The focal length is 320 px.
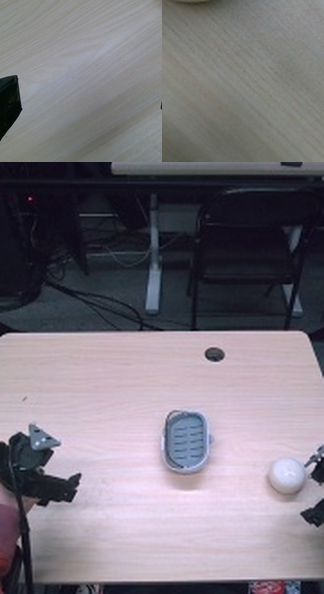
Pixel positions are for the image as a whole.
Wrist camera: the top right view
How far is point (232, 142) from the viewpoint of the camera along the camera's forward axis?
0.14 meters

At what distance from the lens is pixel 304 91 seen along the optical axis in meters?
0.15

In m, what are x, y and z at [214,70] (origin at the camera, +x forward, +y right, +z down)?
(0.134, -0.012, -0.005)

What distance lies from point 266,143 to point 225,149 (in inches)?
0.73

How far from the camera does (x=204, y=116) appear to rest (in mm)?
135

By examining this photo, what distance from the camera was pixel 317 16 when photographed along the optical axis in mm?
144

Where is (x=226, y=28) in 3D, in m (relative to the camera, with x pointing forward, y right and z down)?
(0.134, -0.007, -0.022)

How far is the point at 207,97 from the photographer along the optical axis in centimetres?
13.5

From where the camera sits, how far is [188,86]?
13.2 centimetres

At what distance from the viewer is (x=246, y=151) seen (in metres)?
0.14

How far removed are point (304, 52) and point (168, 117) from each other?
0.06 m

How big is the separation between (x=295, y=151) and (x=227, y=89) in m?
0.04

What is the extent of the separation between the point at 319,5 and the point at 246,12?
31mm

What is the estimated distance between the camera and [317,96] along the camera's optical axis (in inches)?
5.86

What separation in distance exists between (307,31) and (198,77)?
4.9 cm

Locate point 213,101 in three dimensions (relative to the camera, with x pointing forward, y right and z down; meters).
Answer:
(0.136, -0.013, 0.009)

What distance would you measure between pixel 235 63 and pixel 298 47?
28 millimetres

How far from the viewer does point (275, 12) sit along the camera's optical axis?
5.47 inches
